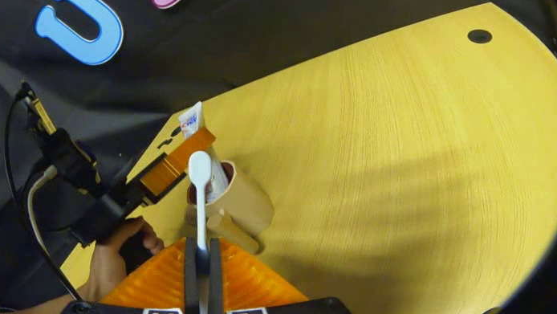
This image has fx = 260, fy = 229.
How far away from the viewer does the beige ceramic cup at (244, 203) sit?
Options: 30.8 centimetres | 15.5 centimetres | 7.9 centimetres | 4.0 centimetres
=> 30.8 centimetres
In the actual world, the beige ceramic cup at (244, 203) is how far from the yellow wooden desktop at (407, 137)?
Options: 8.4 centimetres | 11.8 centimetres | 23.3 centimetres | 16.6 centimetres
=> 23.3 centimetres
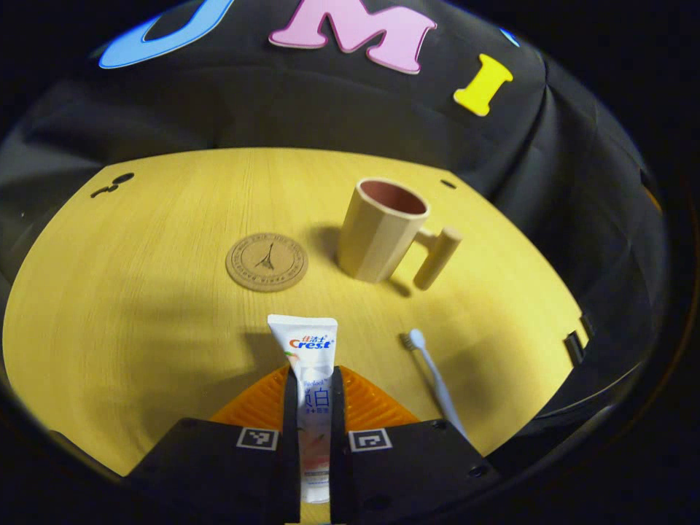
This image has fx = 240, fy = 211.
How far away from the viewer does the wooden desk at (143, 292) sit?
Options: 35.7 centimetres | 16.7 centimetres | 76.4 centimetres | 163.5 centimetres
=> 16.7 centimetres
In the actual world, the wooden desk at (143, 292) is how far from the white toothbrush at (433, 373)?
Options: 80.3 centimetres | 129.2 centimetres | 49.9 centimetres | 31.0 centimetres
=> 31.0 centimetres
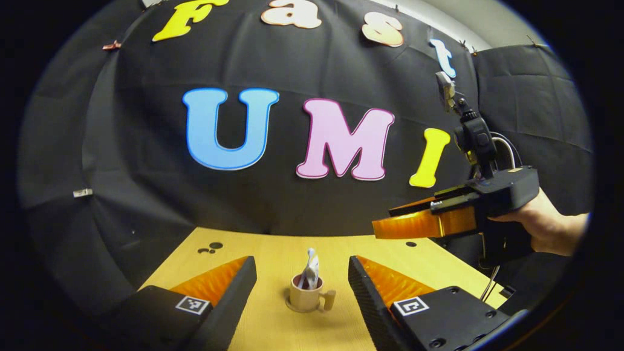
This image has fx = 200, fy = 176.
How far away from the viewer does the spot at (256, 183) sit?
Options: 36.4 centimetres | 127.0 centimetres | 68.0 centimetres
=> 68.0 centimetres
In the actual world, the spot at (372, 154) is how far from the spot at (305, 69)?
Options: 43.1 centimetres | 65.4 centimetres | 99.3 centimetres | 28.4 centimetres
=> 43.1 centimetres
